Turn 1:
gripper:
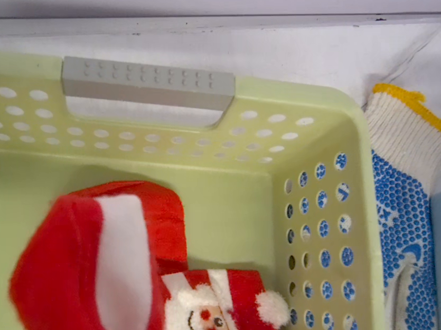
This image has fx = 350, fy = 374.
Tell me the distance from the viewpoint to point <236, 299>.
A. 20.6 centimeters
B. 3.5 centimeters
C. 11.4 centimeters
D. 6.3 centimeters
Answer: A
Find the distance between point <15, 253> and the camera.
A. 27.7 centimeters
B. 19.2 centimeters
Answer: B
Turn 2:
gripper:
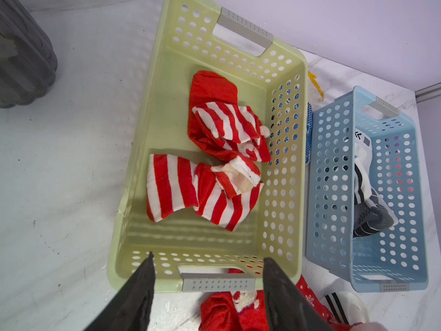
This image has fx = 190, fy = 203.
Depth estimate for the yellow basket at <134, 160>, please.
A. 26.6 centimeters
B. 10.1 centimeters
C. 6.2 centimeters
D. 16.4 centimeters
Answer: D
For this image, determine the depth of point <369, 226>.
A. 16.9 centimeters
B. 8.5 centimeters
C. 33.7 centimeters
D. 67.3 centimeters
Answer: C
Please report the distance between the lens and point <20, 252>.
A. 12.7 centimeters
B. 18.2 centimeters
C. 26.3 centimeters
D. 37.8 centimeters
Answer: B
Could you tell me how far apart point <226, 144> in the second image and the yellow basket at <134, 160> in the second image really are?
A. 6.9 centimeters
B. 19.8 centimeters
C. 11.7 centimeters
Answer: C
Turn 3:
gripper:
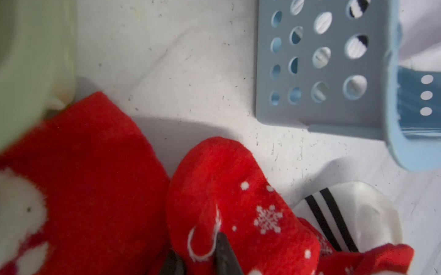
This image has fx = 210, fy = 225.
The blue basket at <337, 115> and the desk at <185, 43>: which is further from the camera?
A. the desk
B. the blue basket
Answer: A
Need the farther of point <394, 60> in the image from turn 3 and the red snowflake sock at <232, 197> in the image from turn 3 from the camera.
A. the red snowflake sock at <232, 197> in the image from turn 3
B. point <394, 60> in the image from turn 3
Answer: A
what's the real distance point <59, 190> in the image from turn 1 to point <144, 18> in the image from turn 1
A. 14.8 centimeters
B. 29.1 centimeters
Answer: A
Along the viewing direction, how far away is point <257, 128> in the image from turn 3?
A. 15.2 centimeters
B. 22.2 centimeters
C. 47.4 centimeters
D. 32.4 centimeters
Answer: A
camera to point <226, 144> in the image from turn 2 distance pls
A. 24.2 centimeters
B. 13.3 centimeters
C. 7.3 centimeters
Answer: A
